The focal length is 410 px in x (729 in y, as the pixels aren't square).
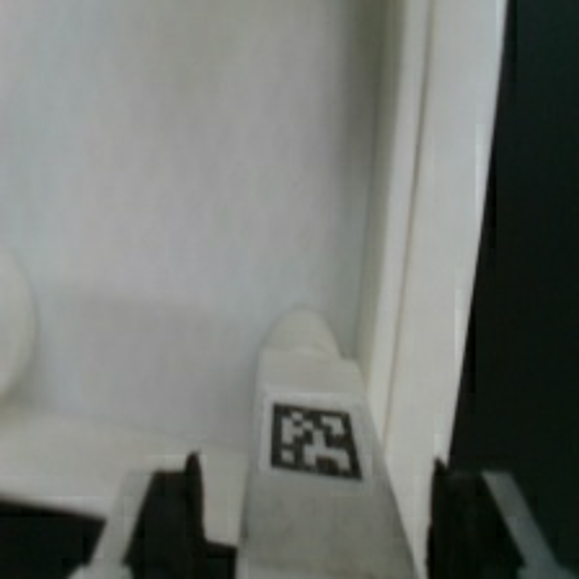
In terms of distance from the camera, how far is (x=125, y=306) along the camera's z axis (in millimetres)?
149

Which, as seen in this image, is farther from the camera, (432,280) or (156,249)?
(156,249)

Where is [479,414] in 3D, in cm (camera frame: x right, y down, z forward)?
(7.3, 2.9, 16.1)

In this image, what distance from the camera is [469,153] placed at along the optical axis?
0.12 m

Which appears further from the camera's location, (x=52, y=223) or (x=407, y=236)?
(x=52, y=223)

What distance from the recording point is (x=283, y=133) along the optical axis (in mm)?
142

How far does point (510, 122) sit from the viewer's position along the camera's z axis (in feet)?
0.48

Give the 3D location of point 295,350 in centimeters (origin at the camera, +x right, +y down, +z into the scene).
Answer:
(0.1, 1.2, 12.8)

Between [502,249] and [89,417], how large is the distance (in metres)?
0.16

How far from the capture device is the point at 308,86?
14.1 cm

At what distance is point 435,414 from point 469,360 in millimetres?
37

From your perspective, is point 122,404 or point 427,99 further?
point 122,404

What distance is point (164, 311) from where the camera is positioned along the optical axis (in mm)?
150

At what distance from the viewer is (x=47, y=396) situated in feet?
0.50

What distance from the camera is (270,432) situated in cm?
9.6

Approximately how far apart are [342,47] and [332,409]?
72 millimetres

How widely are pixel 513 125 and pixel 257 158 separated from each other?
9.2 cm

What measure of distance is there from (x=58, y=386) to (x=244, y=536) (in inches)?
4.35

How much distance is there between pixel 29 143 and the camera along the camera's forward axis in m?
0.14

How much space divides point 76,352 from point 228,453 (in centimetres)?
6.0

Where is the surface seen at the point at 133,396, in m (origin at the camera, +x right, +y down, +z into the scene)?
(-0.060, 0.024, 0.153)
